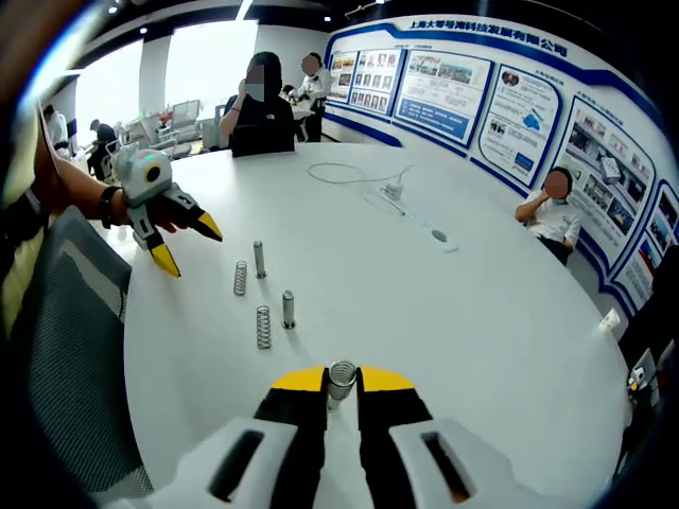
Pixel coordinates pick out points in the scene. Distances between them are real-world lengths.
- Work out how far point 438,109 is from point 416,75. Answer in a sentence.
- I get 23.4 inches.
- Depth reading at point 445,210? Tell me briefly.
- Approximately 22.6 inches.
- Depth estimate for point 415,165, please. Tell me briefly.
- Maybe 33.8 inches.
- Quick one: depth of point 438,109? Answer in a sentence.
- Point 438,109 sits about 73.8 inches away.
